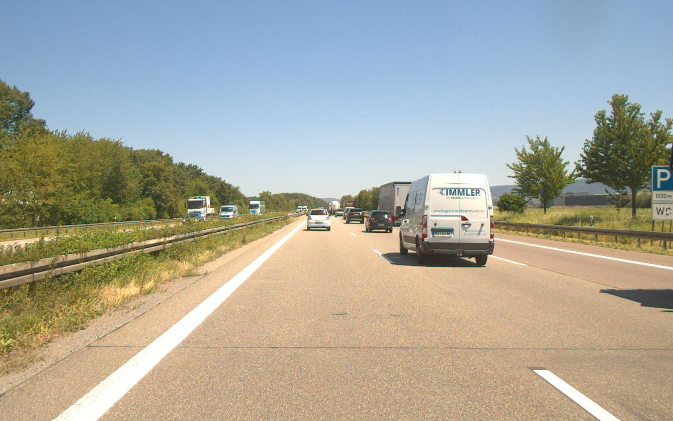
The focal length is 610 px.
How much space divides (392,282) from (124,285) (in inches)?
205

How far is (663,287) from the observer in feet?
40.0

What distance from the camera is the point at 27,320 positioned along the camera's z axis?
7.56 metres

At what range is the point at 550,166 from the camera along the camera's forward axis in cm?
5099

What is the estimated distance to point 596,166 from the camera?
39117 mm

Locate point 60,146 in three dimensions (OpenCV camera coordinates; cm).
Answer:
(-2939, -646, 6500)

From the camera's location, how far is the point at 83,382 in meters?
5.25

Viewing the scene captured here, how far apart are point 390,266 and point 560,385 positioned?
35.2 feet

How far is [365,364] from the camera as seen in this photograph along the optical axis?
597 centimetres

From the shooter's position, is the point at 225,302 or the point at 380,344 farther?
the point at 225,302

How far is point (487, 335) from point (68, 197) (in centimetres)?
6446

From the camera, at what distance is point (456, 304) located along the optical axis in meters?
9.75

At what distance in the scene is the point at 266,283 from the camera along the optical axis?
12117 millimetres

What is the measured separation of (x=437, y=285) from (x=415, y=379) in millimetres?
6799

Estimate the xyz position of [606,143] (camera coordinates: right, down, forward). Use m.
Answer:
(16.66, -3.95, 37.91)

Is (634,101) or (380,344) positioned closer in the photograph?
(380,344)

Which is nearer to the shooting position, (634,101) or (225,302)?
(225,302)

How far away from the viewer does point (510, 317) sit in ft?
28.3

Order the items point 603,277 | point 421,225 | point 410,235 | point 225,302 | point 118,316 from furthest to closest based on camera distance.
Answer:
1. point 410,235
2. point 421,225
3. point 603,277
4. point 225,302
5. point 118,316

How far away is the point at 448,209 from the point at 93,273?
8.81 meters

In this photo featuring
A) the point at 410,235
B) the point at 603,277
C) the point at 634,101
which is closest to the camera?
the point at 603,277

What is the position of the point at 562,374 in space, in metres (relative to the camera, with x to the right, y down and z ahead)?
(2.04, 1.42, 5.57)

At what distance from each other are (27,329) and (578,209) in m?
44.8
